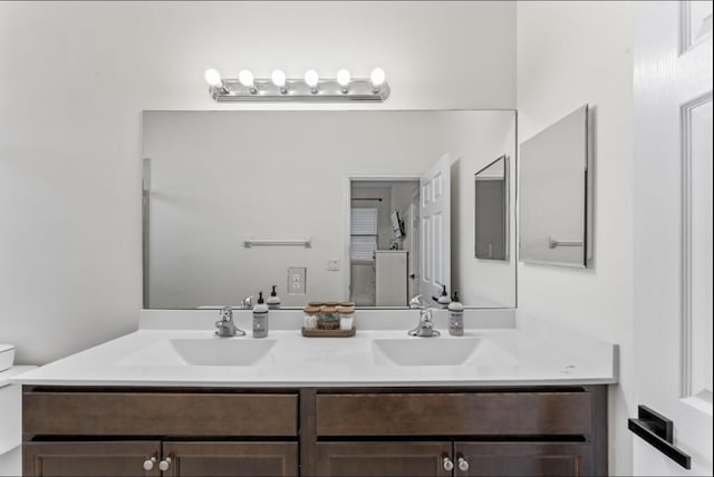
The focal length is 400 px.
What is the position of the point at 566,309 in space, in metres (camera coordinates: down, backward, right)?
(0.24, -1.33, 0.69)

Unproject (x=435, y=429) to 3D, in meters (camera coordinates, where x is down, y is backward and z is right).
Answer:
(0.53, -1.11, 0.22)

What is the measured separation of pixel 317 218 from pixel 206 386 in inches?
33.6

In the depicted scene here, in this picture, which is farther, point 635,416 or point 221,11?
point 221,11

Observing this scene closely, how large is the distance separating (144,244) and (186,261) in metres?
0.19

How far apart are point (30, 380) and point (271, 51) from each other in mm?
1480

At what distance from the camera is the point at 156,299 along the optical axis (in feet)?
5.70

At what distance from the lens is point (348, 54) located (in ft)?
5.82

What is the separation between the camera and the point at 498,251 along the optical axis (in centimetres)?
174

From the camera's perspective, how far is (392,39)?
69.7 inches

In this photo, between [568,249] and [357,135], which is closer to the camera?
[568,249]

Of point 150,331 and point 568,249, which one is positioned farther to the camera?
point 150,331

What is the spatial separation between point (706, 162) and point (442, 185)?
1.19 meters

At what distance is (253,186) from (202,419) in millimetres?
969

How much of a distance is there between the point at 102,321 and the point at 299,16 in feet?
5.17

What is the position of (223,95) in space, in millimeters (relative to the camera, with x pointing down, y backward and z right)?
(-624, -1749, -581)

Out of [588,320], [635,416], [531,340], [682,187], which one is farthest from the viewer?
[531,340]

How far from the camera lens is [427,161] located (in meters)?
1.76

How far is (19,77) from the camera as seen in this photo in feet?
5.57

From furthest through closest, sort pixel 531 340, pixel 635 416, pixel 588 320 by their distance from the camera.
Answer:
pixel 531 340 > pixel 588 320 > pixel 635 416

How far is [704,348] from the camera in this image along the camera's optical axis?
1.90ft

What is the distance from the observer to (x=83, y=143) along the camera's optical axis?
5.63 feet

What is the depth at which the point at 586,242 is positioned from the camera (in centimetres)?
119
